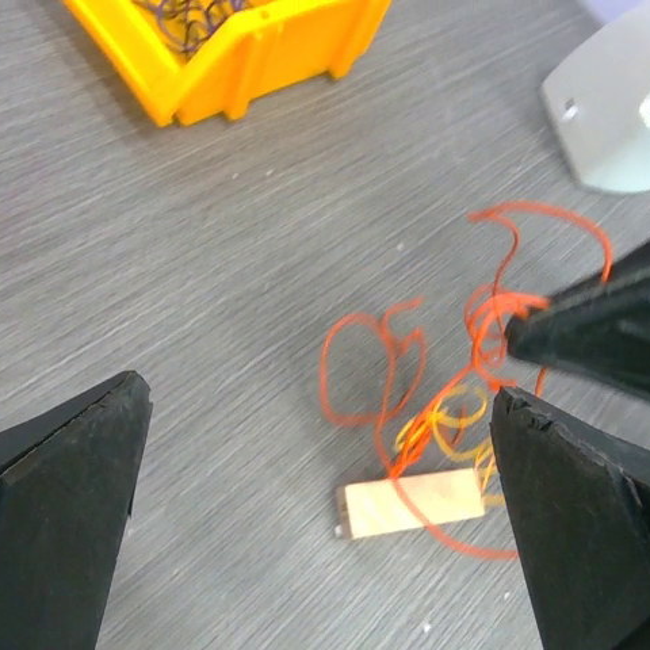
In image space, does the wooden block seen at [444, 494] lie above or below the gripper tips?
Below
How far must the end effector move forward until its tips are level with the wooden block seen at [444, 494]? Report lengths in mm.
About 42 mm
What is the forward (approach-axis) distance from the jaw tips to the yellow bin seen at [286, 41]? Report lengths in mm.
About 242 mm
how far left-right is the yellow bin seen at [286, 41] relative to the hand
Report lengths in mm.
Left: 21 mm
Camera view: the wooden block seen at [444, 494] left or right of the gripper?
Right
